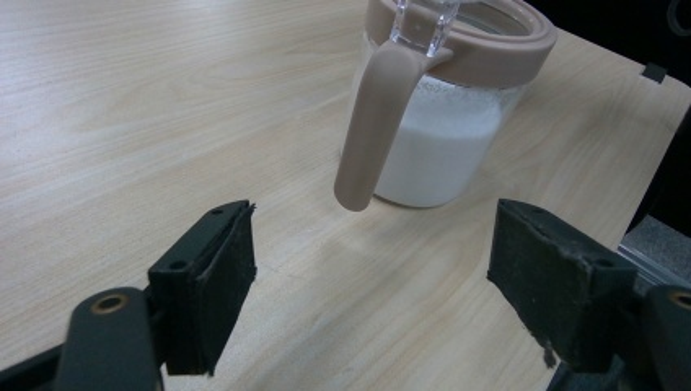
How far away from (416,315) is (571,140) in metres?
0.207

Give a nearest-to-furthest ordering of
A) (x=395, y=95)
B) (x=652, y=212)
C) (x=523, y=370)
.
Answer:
(x=395, y=95) → (x=523, y=370) → (x=652, y=212)

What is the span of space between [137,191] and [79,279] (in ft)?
0.155

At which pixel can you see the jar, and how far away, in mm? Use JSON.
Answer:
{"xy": [444, 139], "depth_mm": 157}

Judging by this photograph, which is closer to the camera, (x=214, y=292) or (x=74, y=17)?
(x=214, y=292)

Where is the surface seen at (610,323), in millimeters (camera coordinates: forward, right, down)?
(65, 49, 24)

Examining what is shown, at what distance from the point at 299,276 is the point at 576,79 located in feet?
1.141

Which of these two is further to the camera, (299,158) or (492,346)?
(299,158)

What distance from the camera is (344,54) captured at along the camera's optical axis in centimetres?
30.5

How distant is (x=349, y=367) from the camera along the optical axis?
130 millimetres

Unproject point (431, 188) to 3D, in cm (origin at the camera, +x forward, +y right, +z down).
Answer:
(18.0, 4.5, -0.3)

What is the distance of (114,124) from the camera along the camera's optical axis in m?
0.195

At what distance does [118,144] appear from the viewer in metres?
0.186

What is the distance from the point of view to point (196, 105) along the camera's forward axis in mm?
220

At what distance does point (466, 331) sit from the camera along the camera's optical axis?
14.9 centimetres

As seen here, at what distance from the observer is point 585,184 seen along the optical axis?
0.767 feet

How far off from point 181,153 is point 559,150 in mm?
254

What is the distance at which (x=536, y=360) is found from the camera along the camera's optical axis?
0.145 m
